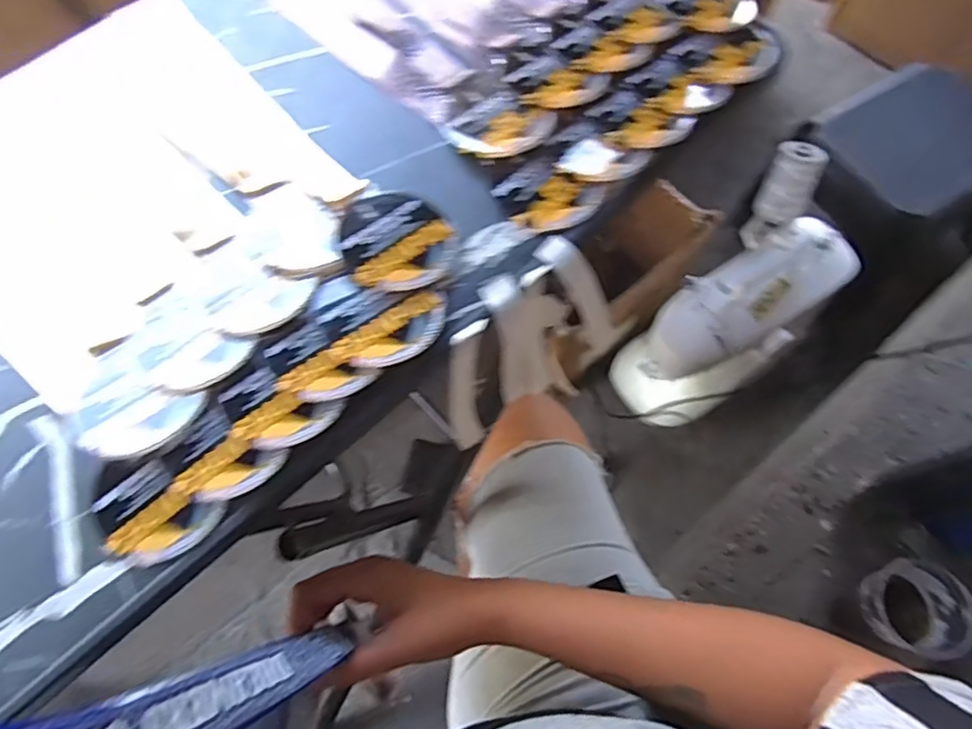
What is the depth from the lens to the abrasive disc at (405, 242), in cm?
39.9
